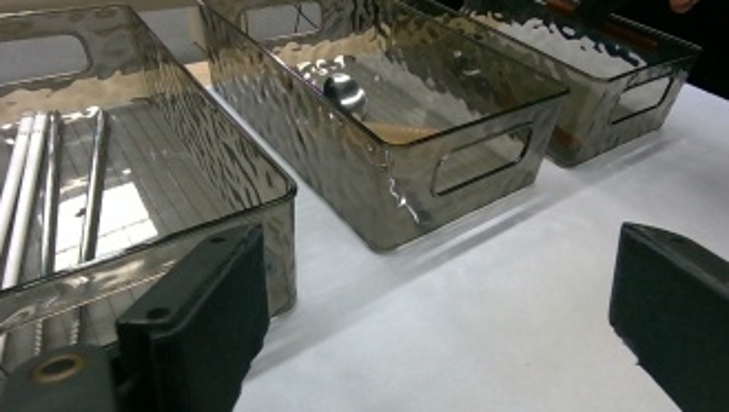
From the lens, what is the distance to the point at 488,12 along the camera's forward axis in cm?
56.8

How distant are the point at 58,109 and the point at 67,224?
0.449 ft

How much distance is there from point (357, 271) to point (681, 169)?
0.297 metres

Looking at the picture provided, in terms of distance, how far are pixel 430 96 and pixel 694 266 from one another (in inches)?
14.60

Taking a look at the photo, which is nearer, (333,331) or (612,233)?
(333,331)

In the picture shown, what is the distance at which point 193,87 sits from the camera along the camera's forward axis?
286mm

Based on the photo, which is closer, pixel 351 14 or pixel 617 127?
pixel 617 127

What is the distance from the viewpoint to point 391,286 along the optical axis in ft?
0.880

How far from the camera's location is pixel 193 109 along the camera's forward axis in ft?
0.990

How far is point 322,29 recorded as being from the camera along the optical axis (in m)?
0.479

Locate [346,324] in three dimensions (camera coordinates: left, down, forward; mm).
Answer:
(9, 61, 247)

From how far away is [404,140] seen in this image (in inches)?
14.99

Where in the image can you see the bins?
(439, 176)

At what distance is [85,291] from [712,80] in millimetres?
846

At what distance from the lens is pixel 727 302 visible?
0.066 metres

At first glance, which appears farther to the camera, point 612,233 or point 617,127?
point 617,127

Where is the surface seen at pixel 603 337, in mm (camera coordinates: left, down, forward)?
(-129, 71, 247)

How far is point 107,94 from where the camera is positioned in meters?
0.394
